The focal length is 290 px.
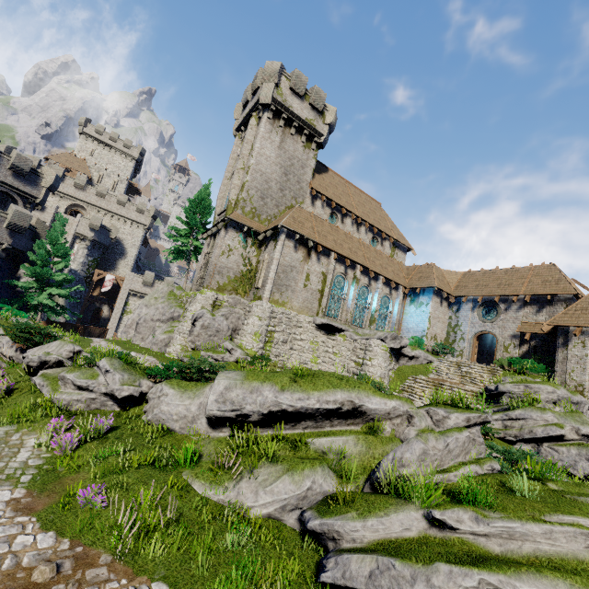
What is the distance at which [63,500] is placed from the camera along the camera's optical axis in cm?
667

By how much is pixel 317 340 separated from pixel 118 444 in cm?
1461

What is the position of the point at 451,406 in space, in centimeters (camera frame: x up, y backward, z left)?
(-395, -1041, -554)

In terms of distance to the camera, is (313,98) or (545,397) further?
(313,98)

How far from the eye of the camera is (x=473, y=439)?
943cm

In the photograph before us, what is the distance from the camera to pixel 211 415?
9922 millimetres

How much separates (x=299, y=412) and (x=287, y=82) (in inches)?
1071

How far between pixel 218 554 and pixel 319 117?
3062 centimetres

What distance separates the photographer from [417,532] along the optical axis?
19.2 feet

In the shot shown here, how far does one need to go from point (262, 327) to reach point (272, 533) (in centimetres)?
1331

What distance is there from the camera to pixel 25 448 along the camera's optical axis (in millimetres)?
8383

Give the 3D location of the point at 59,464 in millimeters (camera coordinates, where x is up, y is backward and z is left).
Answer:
(-4588, -7957, 6353)

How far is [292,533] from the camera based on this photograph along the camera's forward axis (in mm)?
7457

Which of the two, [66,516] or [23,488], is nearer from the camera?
[66,516]

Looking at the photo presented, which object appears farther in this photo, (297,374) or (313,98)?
(313,98)

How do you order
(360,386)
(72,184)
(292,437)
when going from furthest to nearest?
1. (72,184)
2. (360,386)
3. (292,437)

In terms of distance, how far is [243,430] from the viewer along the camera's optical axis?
33.4ft

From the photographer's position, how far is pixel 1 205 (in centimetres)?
3139

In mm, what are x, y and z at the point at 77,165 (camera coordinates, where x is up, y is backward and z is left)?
(24354, -55469, 40822)

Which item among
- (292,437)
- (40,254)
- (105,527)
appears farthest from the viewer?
(40,254)

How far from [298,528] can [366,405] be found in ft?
13.0

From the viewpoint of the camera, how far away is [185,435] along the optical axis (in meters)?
10.5

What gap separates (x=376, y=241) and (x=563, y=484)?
27.0m
